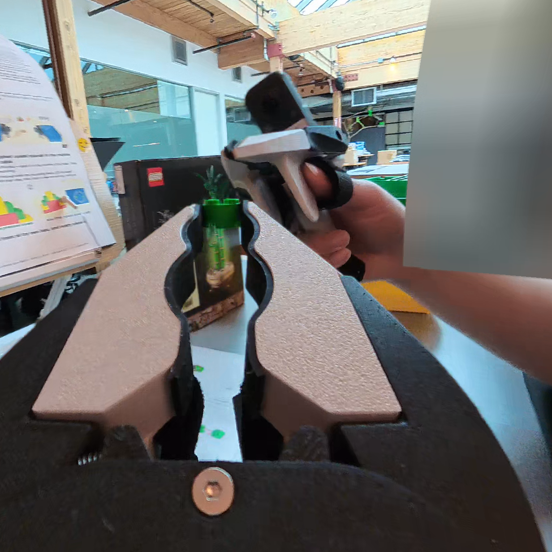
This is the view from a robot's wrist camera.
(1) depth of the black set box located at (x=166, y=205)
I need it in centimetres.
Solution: About 48.2 centimetres
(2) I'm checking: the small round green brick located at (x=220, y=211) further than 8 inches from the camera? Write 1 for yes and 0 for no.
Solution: 0
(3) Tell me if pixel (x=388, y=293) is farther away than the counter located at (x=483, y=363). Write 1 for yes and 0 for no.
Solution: 1
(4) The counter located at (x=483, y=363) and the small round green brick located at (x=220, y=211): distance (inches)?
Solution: About 17.5 inches
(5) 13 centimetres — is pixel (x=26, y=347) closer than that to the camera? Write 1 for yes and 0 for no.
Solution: 1
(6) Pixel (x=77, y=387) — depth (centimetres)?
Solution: About 6.6 centimetres
